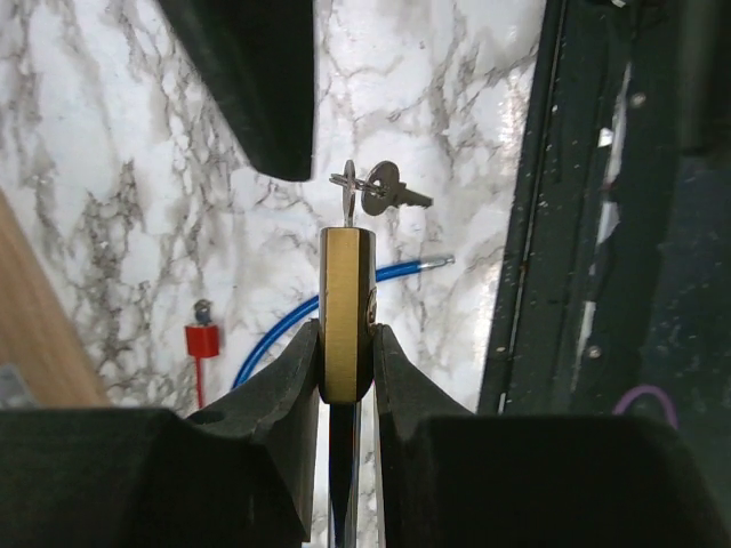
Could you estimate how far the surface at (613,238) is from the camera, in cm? Around 42.6 centimetres.
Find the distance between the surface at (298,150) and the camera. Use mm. Around 80 millimetres.
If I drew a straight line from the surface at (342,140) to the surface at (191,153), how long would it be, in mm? Around 150 millimetres.
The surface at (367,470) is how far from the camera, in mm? Around 462 millimetres.
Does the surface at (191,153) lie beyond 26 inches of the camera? No.
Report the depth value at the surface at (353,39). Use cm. Around 42.0 centimetres.
